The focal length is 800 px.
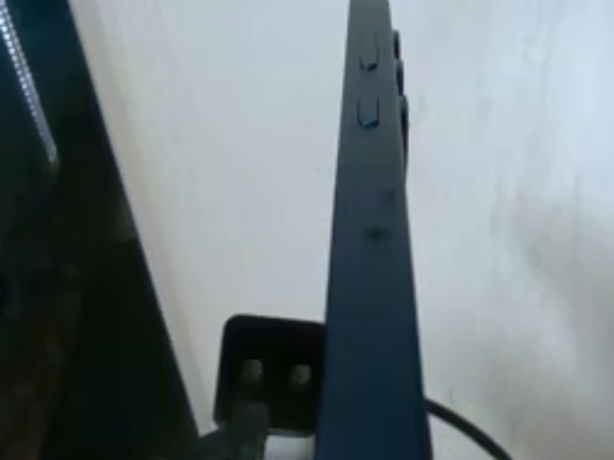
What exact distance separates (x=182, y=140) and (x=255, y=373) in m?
0.214

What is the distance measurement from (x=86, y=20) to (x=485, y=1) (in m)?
0.214

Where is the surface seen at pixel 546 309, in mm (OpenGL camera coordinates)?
(176, -58, -566)

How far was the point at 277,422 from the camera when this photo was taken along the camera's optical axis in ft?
0.978

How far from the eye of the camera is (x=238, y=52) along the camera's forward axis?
1.455 feet

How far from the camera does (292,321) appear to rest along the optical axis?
1.024ft

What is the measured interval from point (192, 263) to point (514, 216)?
0.218 metres

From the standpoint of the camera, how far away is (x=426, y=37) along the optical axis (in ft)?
1.424

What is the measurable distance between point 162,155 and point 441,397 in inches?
11.87

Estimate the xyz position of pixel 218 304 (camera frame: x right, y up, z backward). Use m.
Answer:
(-0.060, -0.053, -0.571)

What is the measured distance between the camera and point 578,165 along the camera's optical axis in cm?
48.5

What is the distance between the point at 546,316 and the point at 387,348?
0.514m

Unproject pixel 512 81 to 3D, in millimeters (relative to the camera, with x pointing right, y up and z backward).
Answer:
(119, 85, -448)

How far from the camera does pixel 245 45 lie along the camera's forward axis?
0.441 metres

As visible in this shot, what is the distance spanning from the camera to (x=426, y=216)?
1.691 ft

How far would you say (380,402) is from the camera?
0.083m

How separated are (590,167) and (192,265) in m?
0.270

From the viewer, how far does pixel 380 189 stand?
0.378 feet
